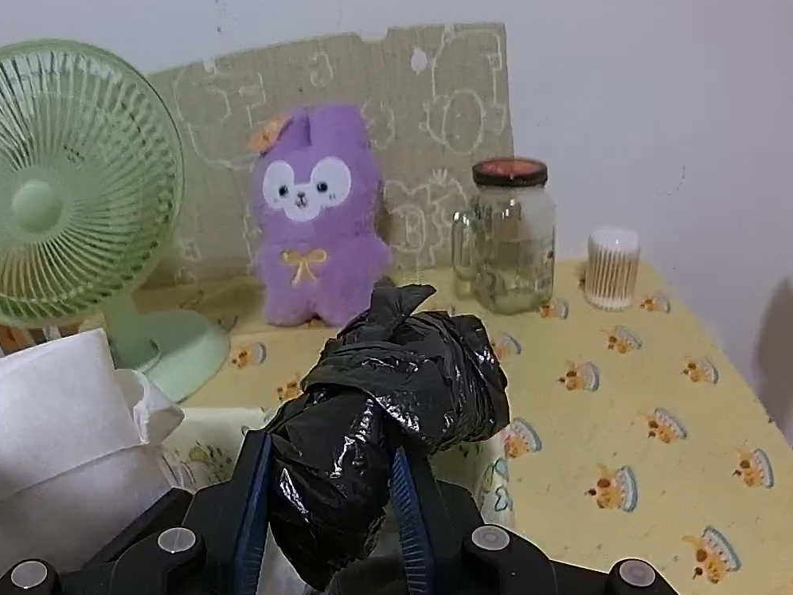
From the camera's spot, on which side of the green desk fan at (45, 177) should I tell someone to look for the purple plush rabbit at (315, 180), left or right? right
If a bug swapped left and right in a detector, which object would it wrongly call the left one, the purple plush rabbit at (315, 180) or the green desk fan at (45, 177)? the purple plush rabbit
